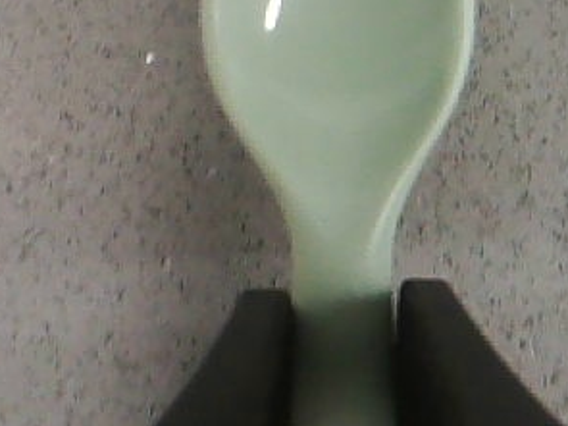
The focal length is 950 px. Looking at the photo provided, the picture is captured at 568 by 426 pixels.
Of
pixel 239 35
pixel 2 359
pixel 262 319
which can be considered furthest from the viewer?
pixel 2 359

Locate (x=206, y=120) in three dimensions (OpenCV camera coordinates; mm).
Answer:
(-30, -35, 365)

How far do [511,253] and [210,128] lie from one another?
0.400ft

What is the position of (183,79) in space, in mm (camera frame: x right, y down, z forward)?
(-39, -52, 369)

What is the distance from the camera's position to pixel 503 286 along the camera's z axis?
0.346m

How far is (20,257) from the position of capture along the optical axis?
1.170 feet

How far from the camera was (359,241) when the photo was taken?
12.0cm

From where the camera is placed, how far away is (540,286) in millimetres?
346

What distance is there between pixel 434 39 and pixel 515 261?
0.756 feet

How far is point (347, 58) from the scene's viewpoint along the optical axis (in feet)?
0.430

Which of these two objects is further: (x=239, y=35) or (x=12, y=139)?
(x=12, y=139)

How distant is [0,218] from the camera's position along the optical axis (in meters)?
0.360

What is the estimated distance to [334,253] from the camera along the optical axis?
0.393 feet

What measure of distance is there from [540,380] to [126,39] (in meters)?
0.201

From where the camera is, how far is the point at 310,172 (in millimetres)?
126

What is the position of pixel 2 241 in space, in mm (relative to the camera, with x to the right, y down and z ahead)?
(-102, 10, 358)

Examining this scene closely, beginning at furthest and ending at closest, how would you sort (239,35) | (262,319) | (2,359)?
(2,359) → (239,35) → (262,319)

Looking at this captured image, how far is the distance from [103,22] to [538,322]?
0.202 meters

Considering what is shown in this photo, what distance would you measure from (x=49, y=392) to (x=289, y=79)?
24.4 cm

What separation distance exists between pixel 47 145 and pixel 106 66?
0.124 ft

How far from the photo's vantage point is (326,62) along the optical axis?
13.1cm

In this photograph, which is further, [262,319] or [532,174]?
[532,174]

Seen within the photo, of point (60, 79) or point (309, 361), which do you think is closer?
point (309, 361)
